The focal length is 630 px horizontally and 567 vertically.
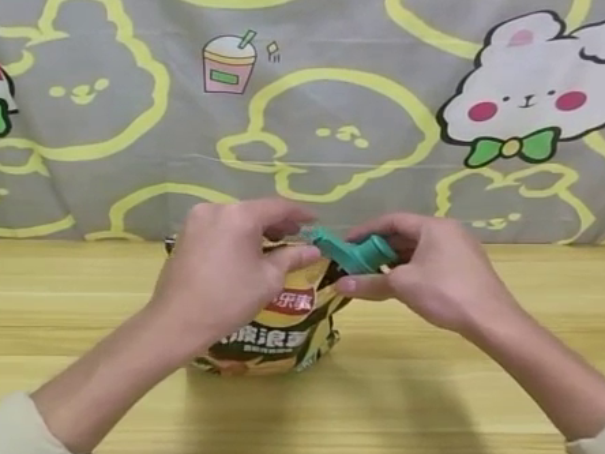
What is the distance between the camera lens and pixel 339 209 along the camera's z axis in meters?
0.744

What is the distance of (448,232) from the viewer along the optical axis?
17.97 inches

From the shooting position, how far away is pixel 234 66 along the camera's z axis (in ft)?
2.041

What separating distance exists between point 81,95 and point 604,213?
1.958 feet

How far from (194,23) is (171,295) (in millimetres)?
341

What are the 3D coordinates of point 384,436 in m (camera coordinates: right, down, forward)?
(0.066, 0.192, 0.564)

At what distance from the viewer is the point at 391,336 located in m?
0.665

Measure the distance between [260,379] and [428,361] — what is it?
16.6 centimetres

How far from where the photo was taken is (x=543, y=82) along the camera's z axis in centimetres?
66.3

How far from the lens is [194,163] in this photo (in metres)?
0.696

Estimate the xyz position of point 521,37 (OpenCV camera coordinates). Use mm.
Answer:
(213, -207, 624)

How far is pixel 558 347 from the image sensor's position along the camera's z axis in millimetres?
386

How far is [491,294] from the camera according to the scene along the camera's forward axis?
1.353 feet

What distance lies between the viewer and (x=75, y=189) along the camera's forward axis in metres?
0.687

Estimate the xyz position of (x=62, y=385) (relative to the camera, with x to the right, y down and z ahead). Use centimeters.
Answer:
(-13.1, 9.4, 34.5)
